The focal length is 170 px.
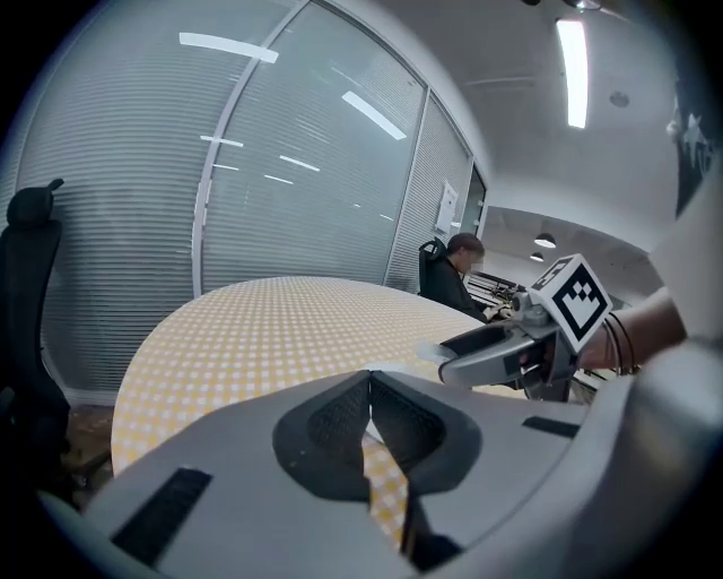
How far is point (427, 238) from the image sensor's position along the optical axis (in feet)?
4.629

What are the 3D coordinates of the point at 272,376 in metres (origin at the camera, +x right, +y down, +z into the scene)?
(-0.124, 0.120, 0.203)

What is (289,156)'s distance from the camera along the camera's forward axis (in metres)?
0.583

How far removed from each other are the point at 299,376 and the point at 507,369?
0.246m

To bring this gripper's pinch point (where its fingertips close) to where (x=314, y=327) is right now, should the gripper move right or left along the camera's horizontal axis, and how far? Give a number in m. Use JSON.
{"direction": "left", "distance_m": 0.112}

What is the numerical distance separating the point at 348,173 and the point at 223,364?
3.026 ft

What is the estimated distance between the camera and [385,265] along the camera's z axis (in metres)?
1.185

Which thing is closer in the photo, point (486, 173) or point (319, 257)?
point (319, 257)

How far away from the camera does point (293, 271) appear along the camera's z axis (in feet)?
2.571

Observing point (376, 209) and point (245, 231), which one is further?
point (376, 209)

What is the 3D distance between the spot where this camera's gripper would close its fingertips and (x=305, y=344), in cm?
21.9

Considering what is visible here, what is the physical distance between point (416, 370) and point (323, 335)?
0.624ft

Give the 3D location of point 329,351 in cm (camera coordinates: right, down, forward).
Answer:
(-6.0, 11.1, 29.0)

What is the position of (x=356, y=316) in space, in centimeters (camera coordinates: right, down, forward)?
(-1.8, 7.4, 46.0)

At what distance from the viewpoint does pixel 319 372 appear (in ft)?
0.769

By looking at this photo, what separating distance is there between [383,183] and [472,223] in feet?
7.109

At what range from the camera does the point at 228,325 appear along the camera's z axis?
0.275m

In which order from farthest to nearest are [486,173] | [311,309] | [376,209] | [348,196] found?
1. [486,173]
2. [376,209]
3. [348,196]
4. [311,309]

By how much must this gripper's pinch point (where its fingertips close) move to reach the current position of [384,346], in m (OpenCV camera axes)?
(0.037, 0.067, 0.233)

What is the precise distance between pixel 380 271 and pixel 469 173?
5.740 feet

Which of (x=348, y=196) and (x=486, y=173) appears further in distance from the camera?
(x=486, y=173)

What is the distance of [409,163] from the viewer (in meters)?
0.997

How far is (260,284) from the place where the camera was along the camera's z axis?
516 millimetres

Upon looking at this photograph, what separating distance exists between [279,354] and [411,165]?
1.311 metres

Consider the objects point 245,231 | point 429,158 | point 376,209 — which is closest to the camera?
point 245,231

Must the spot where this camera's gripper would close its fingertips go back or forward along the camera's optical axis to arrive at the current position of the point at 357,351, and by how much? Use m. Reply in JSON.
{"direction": "forward", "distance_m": 0.200}

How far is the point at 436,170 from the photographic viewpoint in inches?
47.19
